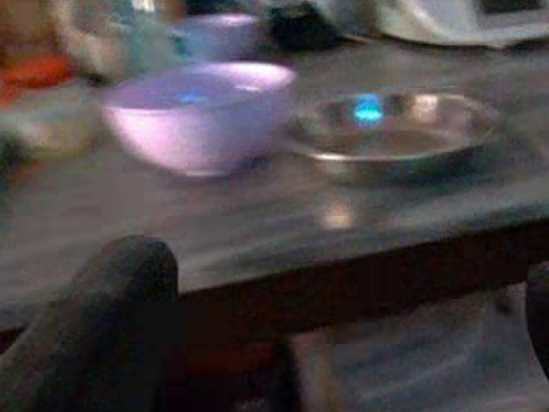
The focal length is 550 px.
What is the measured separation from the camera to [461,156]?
1.177 ft

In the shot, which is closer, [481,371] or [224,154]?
[224,154]

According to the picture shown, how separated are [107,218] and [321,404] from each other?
72.6cm

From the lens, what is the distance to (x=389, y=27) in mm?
802

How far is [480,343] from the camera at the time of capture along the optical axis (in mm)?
844

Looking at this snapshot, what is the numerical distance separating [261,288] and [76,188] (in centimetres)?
19.7

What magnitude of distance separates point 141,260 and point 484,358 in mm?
853

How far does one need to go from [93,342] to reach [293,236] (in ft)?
0.856

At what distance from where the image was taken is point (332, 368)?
84.1 cm

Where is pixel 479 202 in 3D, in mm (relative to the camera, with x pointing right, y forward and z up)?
(132, 339, 3)

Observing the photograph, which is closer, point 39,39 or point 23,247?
point 23,247

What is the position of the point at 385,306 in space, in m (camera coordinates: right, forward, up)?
(0.073, 0.346, -0.066)

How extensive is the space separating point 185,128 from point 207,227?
0.235ft

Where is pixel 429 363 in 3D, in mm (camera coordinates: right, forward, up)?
(244, 816, -248)

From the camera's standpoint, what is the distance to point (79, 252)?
0.342 meters

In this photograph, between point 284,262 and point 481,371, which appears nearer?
point 284,262

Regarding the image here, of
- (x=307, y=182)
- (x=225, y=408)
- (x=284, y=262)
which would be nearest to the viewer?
(x=284, y=262)

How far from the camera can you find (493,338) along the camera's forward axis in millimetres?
857

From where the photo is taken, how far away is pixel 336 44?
2.762ft

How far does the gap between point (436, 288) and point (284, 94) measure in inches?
6.92

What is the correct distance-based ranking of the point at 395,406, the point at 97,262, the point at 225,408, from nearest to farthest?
the point at 97,262
the point at 395,406
the point at 225,408

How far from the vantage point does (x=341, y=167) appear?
35.6 cm

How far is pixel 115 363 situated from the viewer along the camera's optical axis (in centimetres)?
7.3
